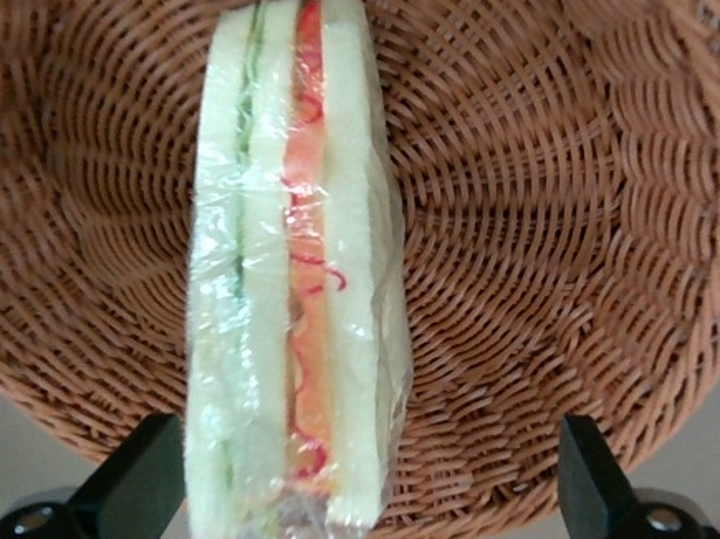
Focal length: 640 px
> If the jaws kept going straight ahead, would they pass within 0.04 m of the basket at pixel (585, 111)?
nope
> The gripper should point straight at the wrapped sandwich at pixel (295, 293). How far must it move in each in-plane direction? No need to be exact. Tell me briefly.
Translate 0.02 m left and 0.03 m up.
> Tell me the distance between the camera and the basket at pixel (585, 111). No need to be exact. Tell me briefly.
Maybe 0.22 m.
